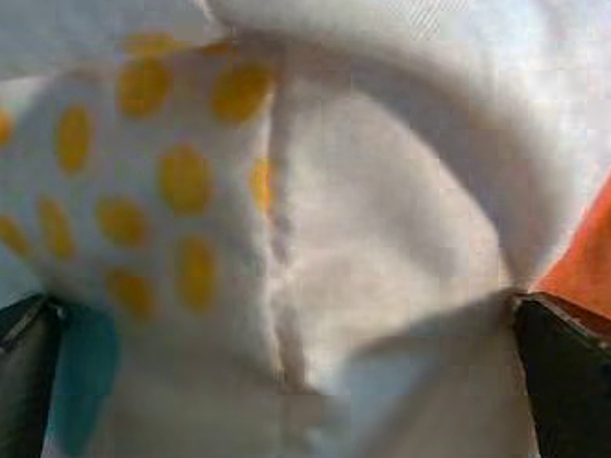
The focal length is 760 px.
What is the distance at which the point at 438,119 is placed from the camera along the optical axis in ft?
0.286

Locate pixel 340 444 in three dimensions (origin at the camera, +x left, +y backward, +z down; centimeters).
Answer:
(-0.5, -9.7, 2.8)

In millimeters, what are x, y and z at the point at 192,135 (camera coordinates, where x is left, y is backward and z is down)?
(12, -84, -10)

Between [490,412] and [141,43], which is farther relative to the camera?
[490,412]

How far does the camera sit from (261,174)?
8.3 cm

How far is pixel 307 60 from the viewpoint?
81 millimetres

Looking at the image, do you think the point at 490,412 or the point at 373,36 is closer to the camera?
the point at 373,36

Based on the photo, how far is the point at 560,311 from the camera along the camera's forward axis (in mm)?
94

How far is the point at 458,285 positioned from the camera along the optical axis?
100 millimetres

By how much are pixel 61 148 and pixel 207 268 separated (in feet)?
0.077

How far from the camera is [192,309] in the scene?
3.62 inches

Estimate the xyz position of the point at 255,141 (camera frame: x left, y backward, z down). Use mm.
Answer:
(5, -81, -9)

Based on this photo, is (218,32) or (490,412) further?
(490,412)

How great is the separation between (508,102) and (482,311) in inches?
1.18

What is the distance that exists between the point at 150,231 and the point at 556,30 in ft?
0.174

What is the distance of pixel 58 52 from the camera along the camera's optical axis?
86 mm

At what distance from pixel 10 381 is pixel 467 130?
2.36 inches

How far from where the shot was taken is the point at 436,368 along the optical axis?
0.336 ft

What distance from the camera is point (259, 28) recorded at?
0.255ft

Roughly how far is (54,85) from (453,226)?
2.05 inches
